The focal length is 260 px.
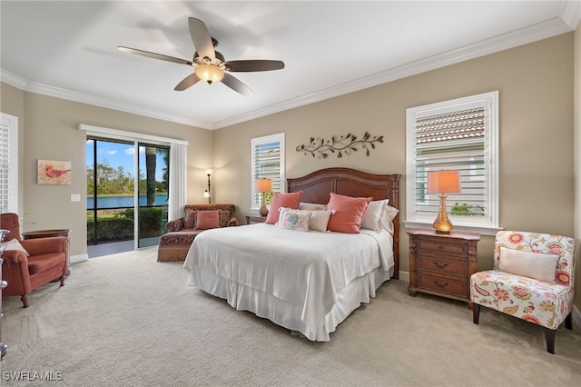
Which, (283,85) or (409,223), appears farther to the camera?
(283,85)

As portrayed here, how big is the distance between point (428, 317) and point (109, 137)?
18.9ft

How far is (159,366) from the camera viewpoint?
71.8 inches

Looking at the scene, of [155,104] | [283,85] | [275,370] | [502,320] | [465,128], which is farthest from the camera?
[155,104]

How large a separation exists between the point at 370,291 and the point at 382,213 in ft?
3.35

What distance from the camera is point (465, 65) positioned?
3.08m

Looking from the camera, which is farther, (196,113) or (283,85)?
(196,113)

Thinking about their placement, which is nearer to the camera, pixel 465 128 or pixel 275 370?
pixel 275 370

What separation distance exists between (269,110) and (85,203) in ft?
12.3

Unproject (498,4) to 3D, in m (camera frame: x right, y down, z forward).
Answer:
(1.87, -1.69, 2.30)

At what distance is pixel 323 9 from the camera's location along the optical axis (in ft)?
7.72

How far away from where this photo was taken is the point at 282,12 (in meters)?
2.38

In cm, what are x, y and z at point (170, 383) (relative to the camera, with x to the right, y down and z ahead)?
(-78, 124, 166)

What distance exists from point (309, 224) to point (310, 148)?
66.8 inches

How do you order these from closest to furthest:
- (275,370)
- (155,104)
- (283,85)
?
(275,370) < (283,85) < (155,104)

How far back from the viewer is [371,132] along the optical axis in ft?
12.6

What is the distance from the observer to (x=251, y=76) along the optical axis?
3.77m

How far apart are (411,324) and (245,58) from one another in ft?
11.4

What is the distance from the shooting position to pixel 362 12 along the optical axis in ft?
7.83

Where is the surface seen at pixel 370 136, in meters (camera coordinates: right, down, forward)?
(1.21, -0.85, 3.83)

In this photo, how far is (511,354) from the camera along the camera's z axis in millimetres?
1929

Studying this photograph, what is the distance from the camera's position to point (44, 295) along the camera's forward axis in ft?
9.95

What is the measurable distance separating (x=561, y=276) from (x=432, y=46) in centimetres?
264
